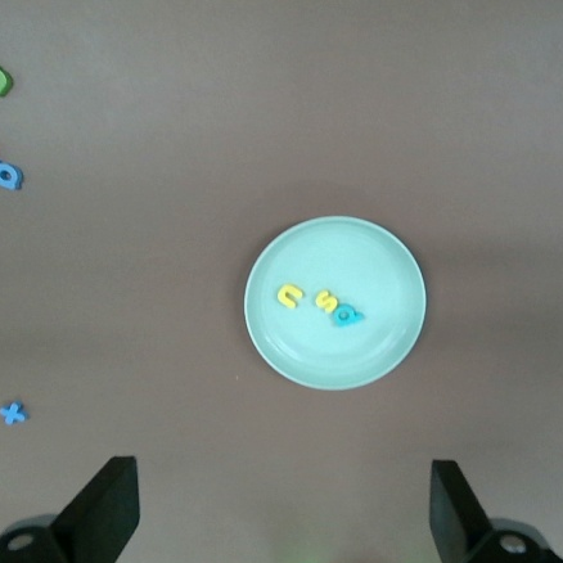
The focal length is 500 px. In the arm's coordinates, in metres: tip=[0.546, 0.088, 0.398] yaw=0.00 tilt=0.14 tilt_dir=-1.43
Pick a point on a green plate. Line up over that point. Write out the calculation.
Green plate: at (333, 352)
Where the gripper would land: (300, 252)
Gap right in the picture: about 0.036 m
Gap up in the picture: about -0.121 m
Picture right, in the arm's axes = (cos(yaw), sin(yaw)) = (cos(0.00), sin(0.00)) = (1.000, 0.000)
Picture up, in the arm's axes = (-sin(yaw), cos(yaw)) = (0.000, 1.000)
Move = gap right * picture right + gap up * picture up = 0.036 * (1.000, 0.000) + (-0.121) * (0.000, 1.000) = (0.036, -0.121) m
Target = tip + move = (0.546, 0.088) + (0.036, -0.121) = (0.582, -0.033) m
Length of the move = sqrt(0.036^2 + (-0.121)^2) = 0.126 m
Lined up before the move (within 0.02 m)? 0.126 >= 0.02, so no
